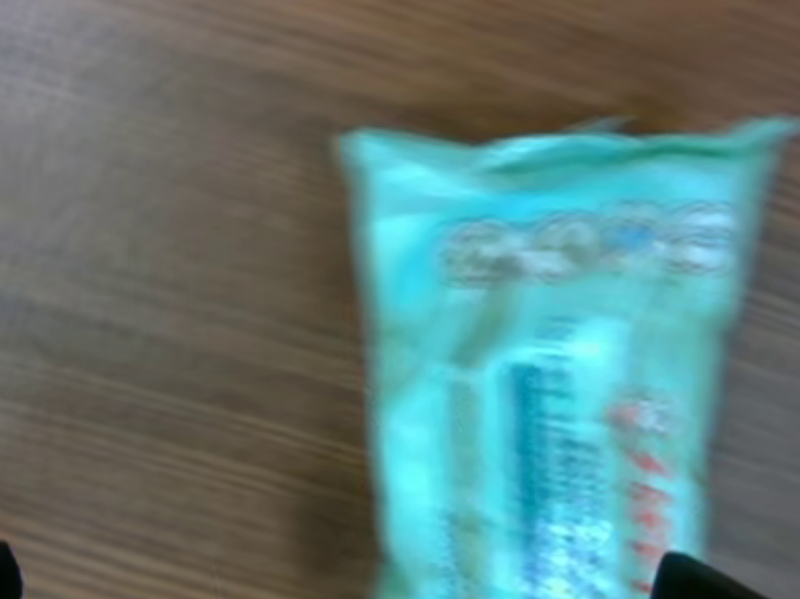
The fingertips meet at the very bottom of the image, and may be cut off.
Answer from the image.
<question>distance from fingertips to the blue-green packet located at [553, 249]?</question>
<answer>about 8.8 cm</answer>
